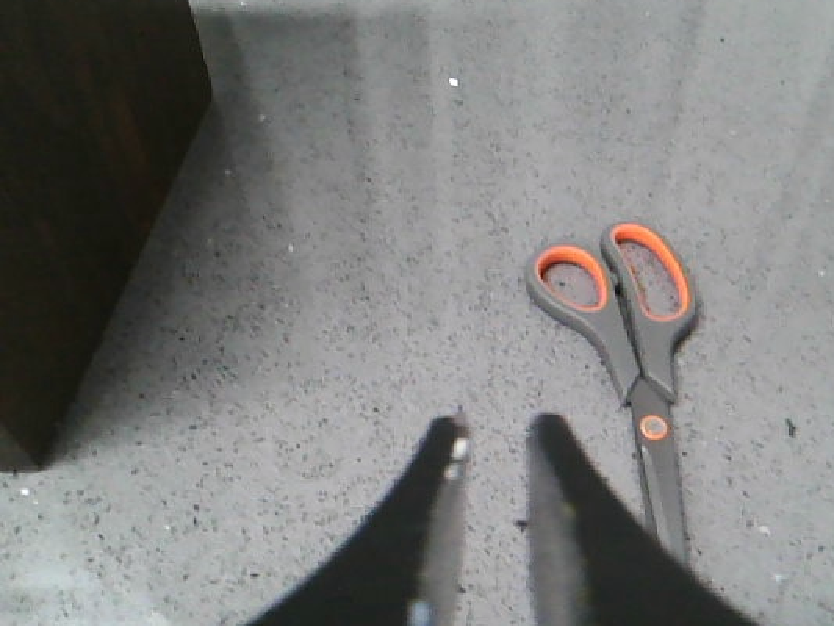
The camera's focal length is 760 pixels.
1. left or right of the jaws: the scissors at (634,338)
Hmm, right.
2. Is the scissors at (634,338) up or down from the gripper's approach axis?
The gripper should go down.
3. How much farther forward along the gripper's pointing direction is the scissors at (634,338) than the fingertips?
About 21.0 cm.
